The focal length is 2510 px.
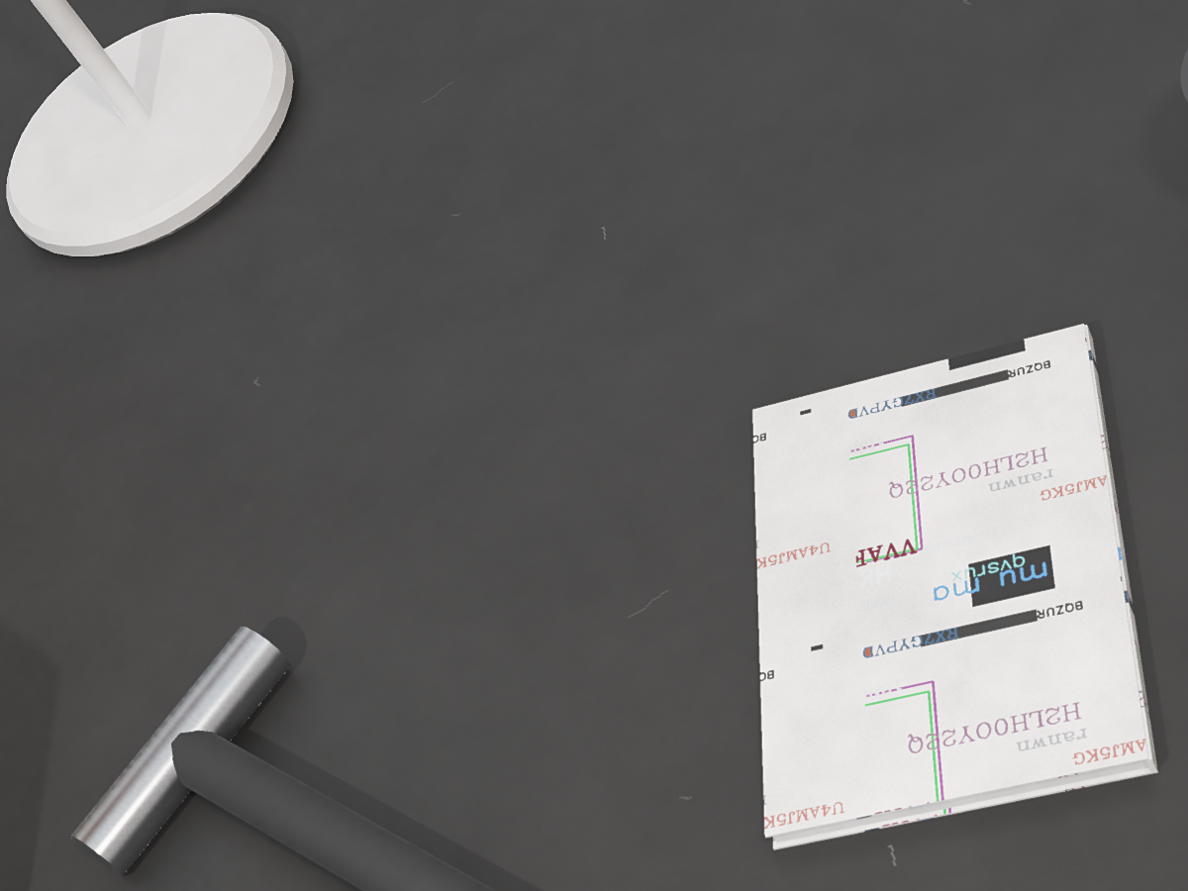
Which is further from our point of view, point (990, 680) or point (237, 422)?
point (237, 422)

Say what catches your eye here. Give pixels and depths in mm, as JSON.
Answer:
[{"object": "hammer", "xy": [248, 787], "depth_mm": 993}]

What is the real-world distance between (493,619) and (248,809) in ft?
0.413

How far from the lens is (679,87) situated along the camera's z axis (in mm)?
1198

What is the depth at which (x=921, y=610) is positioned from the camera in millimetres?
936

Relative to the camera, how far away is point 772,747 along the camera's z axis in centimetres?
92.4

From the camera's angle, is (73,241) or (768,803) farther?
(73,241)

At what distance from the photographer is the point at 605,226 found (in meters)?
1.157

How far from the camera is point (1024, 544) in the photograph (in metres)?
0.935

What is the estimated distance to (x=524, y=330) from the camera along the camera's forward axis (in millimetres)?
1135

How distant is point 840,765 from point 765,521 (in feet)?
0.405

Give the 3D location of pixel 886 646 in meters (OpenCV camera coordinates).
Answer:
(0.108, 0.075, 0.931)

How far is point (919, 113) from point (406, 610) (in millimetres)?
318

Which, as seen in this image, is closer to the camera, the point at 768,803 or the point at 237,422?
the point at 768,803

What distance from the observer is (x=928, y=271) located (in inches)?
41.60

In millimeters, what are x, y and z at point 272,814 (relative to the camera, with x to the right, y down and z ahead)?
(-125, 144, 982)

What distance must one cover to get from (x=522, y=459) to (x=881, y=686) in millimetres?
227

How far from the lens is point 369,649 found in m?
1.049
